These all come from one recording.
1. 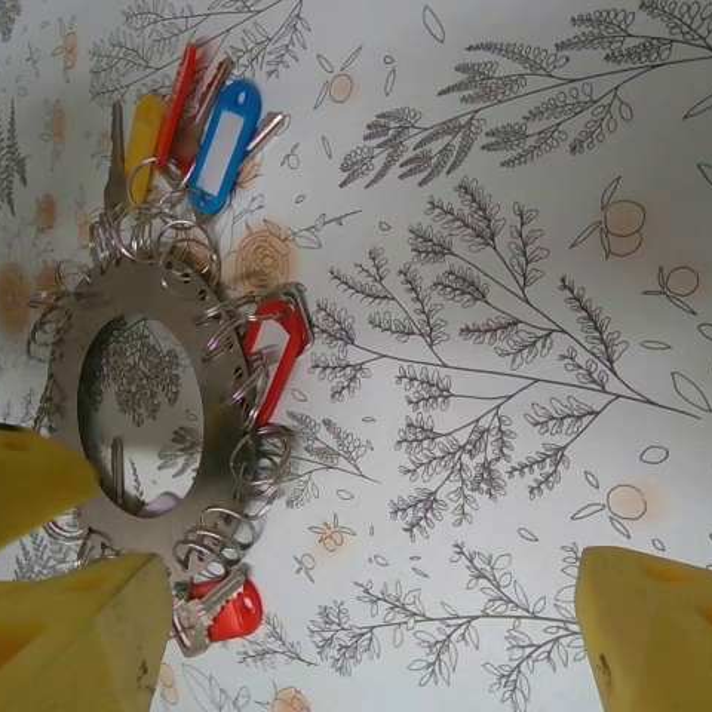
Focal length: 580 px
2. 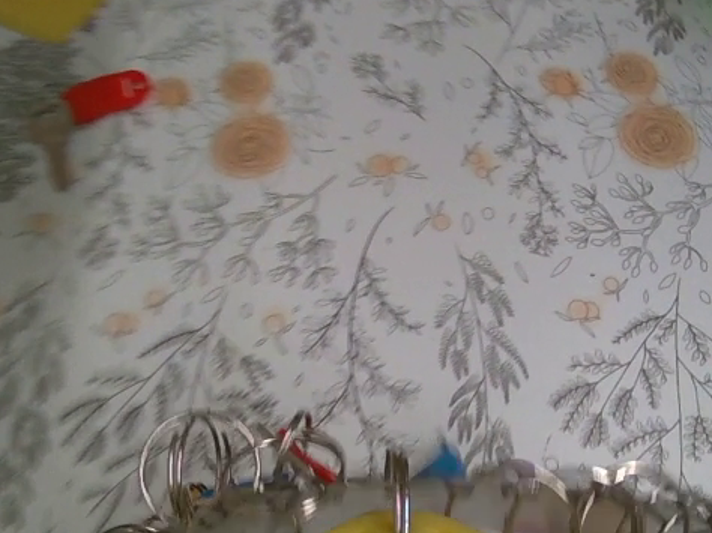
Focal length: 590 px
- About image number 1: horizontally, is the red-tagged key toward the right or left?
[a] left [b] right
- a
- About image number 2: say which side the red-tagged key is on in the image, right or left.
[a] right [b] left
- b
